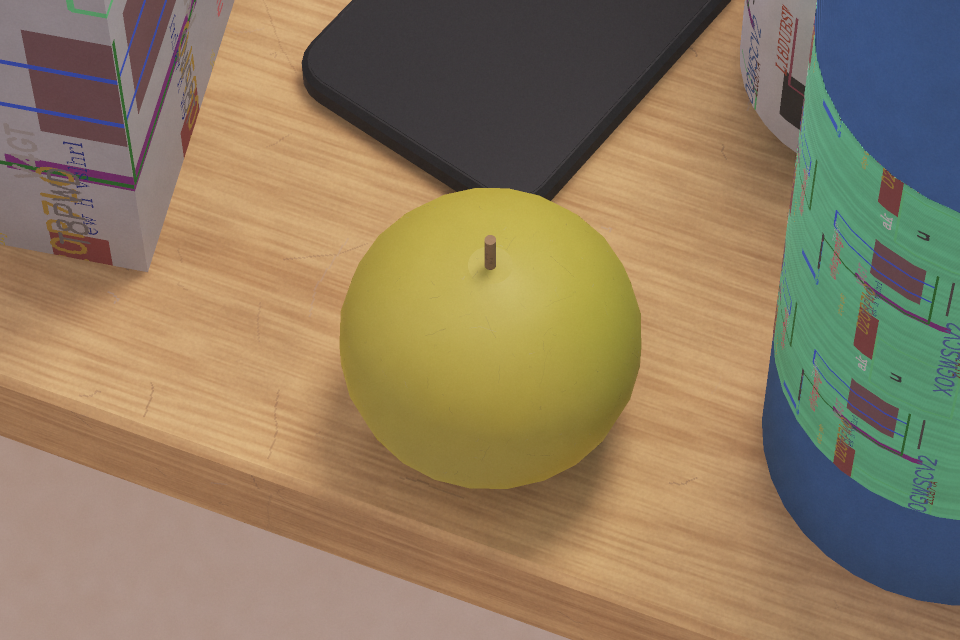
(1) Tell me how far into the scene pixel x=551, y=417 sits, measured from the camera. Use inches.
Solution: 29.8 inches.
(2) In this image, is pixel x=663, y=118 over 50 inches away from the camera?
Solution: No.
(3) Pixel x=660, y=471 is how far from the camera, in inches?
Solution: 31.5 inches.
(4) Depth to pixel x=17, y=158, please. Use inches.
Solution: 31.4 inches.
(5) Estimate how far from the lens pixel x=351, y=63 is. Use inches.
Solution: 33.4 inches.
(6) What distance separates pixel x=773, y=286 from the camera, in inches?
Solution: 32.5 inches.
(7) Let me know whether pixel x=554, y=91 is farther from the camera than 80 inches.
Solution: No.
